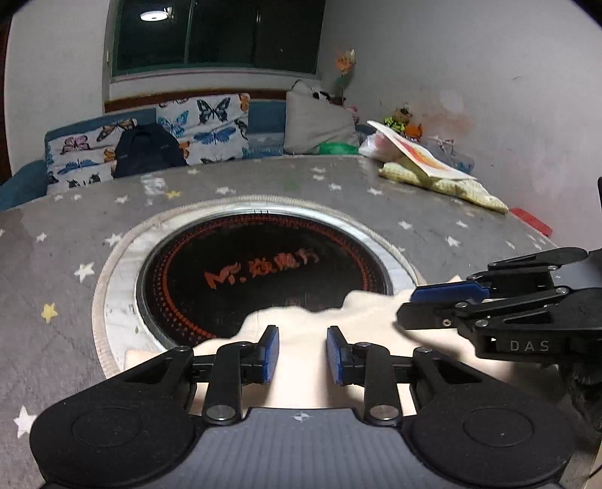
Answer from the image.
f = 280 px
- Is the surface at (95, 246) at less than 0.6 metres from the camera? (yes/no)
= yes
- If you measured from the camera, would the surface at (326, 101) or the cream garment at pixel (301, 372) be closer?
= cream garment at pixel (301, 372)
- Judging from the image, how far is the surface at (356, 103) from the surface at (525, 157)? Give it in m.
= 1.5
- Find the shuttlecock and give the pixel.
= not in the image
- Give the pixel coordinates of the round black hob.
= (263, 275)
